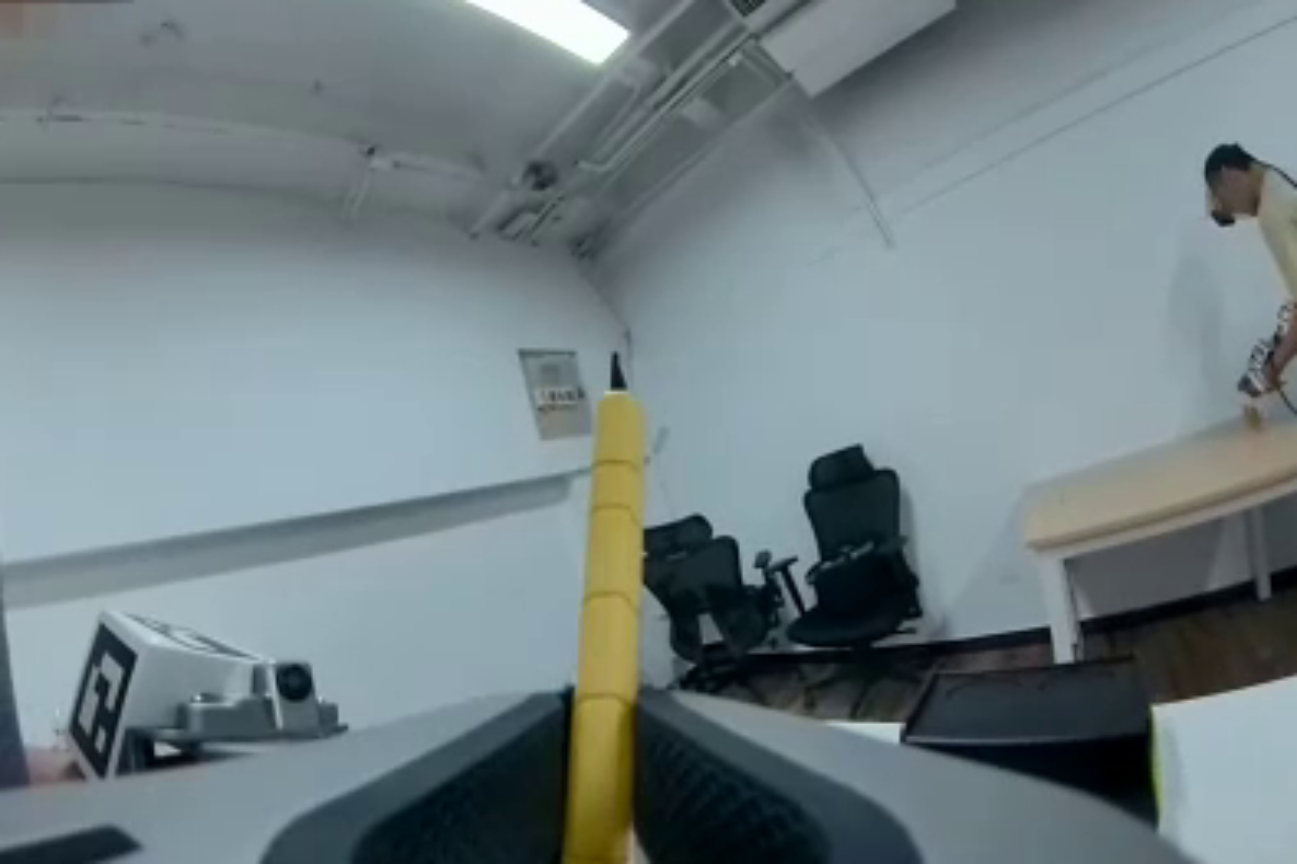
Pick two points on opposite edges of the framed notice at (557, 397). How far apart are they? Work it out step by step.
Actual size ≈ 48.9 cm
Edge pixels: (548, 354), (566, 434)
Size in pixels = √((566 - 548)² + (434 - 354)²) = 82 px
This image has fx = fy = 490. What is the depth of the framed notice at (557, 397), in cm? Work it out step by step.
Depth = focal length · actual size / size in pixels = 490 · 48.9 / 82 = 292.2 cm
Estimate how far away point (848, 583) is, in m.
1.981
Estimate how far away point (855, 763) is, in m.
0.074
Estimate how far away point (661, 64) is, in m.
2.063
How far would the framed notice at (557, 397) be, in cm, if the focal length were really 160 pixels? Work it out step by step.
Depth = focal length · actual size / size in pixels = 160 · 48.9 / 82 = 95.4 cm
